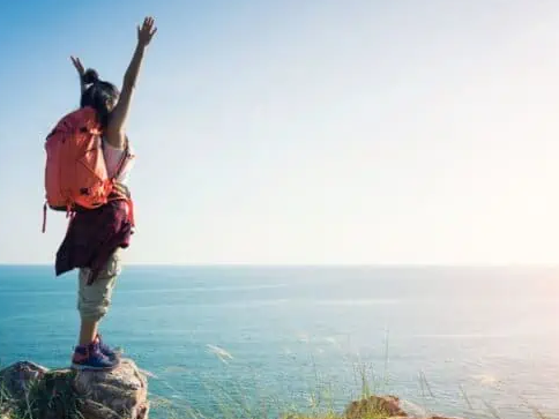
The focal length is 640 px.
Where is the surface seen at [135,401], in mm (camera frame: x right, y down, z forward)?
(-1166, 1554, 5111)

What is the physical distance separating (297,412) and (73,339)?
45.4 metres

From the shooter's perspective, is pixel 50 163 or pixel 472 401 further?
pixel 472 401

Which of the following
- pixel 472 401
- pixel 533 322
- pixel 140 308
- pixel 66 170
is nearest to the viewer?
pixel 66 170

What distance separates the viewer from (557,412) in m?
17.9

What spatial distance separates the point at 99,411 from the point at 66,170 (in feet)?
6.31

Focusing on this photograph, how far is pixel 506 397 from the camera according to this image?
64.2 ft

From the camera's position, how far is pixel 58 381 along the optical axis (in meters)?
5.38

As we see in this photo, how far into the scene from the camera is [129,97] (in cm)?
511

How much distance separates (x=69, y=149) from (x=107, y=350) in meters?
1.78

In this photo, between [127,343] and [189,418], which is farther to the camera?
[127,343]

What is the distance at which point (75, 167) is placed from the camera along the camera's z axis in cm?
488

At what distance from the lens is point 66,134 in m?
4.90

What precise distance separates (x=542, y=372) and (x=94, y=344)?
2697 centimetres

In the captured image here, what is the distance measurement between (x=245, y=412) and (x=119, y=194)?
2072 millimetres

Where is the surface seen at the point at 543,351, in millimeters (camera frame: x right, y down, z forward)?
(15855, 8541, 38524)

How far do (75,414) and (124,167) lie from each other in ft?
6.69

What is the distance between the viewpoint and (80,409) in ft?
16.6

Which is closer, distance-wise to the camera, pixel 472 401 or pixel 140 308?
pixel 472 401

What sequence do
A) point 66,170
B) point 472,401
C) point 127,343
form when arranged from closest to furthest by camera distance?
point 66,170 < point 472,401 < point 127,343

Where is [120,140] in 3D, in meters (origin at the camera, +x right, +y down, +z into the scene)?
(-1.32, -0.57, 5.24)

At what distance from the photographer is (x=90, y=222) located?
5202 millimetres

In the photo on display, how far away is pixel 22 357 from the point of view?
106 feet
